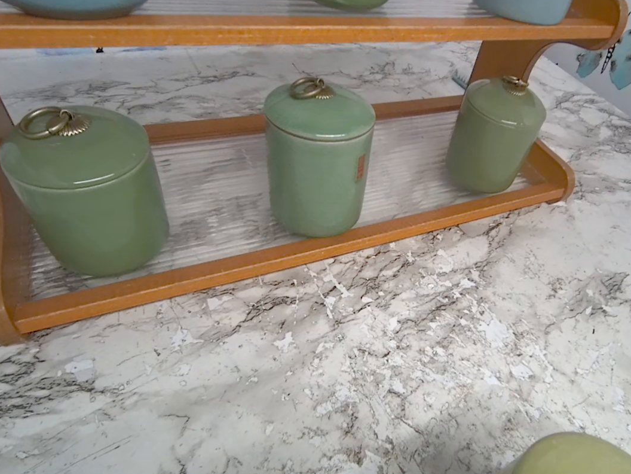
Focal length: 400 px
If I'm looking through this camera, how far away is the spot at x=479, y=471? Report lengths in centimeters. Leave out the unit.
23.2

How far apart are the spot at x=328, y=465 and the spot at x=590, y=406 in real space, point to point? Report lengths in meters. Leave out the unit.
0.198

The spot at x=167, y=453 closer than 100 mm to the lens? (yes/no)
no

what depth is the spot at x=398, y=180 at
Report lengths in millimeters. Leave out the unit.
405

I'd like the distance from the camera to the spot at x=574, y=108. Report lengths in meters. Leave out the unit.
0.578

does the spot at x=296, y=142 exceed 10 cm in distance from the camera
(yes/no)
yes

